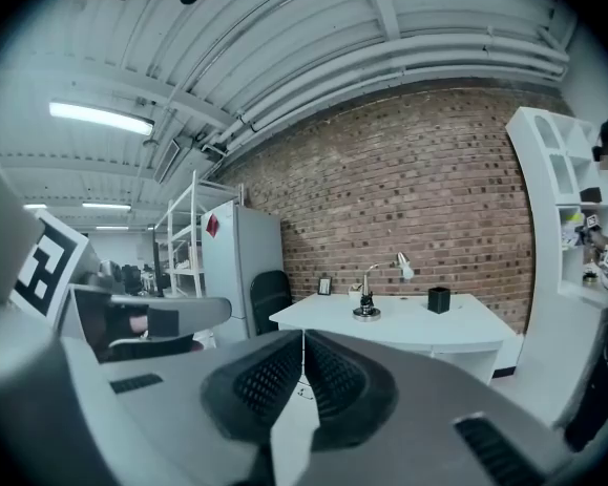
The 3D distance between the surface at (x=402, y=152) and the lamp at pixel (x=368, y=299) comes to 110.1 cm.
In this image, the depth of the lamp at pixel (x=368, y=299) is roughly 73.5 cm.
The surface at (x=416, y=195) appears at a camera distance of 98.0 cm.
The distance from the camera to the surface at (x=411, y=190) is 99.8 cm.
The distance between the camera and the surface at (x=396, y=217) comes out to 105.3 cm.
The surface at (x=342, y=260) has a depth from the camera of 125.5 cm.
